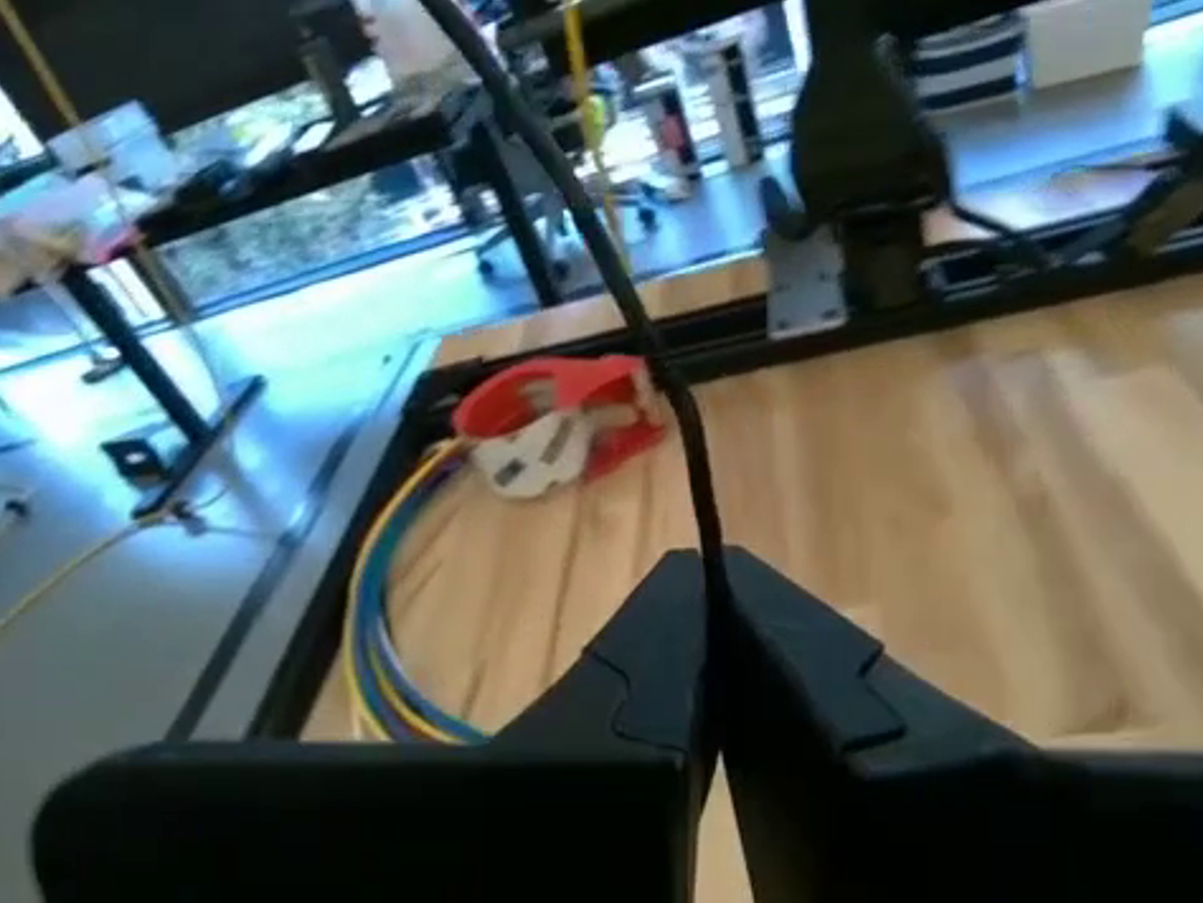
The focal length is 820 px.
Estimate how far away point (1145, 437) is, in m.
0.415
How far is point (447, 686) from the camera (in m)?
0.444
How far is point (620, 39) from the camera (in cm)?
85.9
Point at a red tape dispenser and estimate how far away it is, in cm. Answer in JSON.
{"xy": [557, 419], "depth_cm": 52.6}
